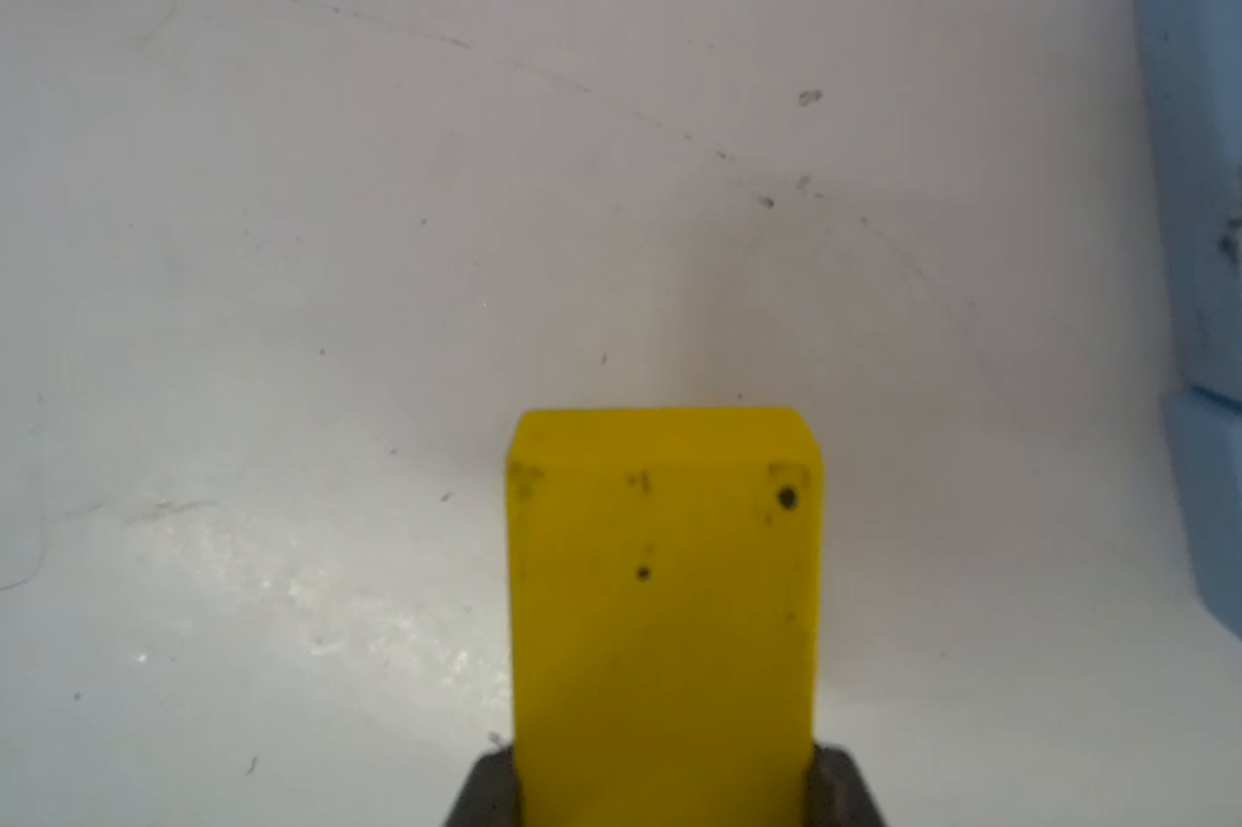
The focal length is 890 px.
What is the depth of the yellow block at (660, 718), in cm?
8.1
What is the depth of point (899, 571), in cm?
12.9
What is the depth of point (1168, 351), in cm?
12.4
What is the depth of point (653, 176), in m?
0.120
